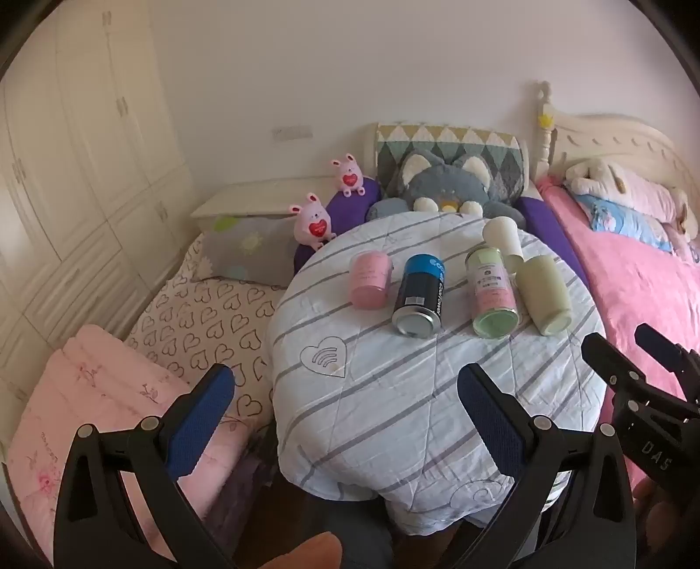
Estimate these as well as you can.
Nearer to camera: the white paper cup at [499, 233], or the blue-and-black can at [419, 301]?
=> the blue-and-black can
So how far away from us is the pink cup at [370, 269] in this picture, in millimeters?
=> 388 millimeters
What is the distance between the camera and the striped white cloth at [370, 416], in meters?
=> 0.287 meters
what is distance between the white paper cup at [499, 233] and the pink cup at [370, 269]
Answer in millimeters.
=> 245 millimeters
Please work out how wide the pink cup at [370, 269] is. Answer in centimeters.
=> 5.8 centimeters
